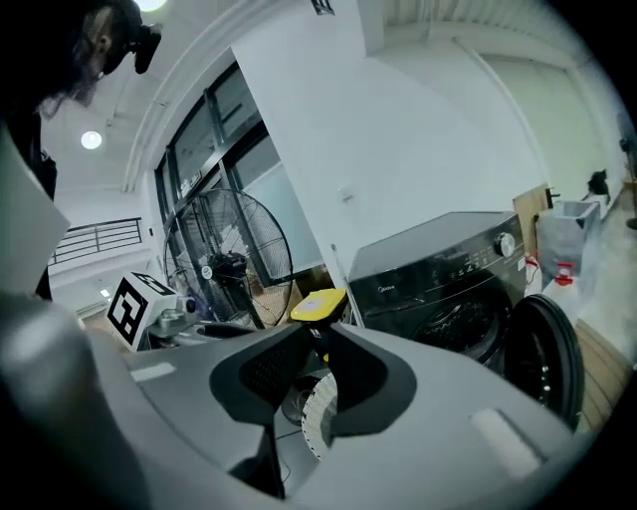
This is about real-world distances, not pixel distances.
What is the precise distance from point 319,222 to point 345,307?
0.690 meters

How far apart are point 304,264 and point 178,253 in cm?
309.2

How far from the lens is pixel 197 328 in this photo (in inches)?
5.59

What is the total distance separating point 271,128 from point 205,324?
5.192ft

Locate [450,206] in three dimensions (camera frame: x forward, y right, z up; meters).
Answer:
(0.831, 0.951, 0.320)

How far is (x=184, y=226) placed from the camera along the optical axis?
2.363 metres

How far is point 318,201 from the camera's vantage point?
116.4cm

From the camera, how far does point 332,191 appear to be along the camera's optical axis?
3.628 feet

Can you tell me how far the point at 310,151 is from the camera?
1.084 metres

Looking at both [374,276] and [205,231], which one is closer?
[374,276]

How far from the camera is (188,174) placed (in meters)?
2.191

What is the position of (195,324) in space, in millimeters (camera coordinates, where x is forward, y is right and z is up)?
(151, -153, -92)

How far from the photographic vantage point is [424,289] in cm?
35.5

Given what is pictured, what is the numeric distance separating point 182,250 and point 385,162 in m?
3.764

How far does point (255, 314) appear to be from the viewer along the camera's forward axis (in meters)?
0.753

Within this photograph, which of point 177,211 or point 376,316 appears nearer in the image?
point 376,316

